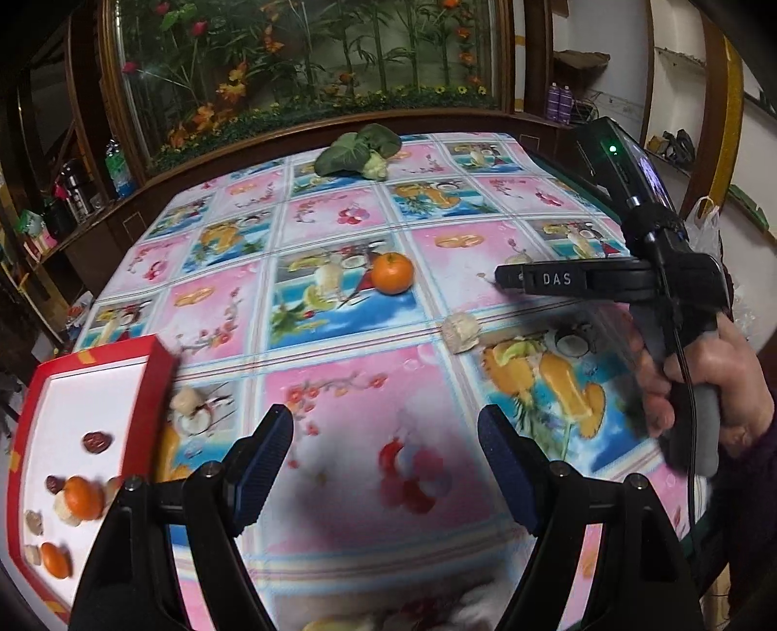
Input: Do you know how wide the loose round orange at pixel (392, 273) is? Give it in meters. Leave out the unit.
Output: 0.035
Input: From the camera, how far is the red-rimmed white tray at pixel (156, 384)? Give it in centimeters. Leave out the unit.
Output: 17.4
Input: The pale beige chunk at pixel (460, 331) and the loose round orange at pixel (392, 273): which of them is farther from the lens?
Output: loose round orange
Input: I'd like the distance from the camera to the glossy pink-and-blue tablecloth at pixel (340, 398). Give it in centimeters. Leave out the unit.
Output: 18.8
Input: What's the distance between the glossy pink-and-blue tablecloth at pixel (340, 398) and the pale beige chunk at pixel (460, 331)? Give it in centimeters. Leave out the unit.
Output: 8.9
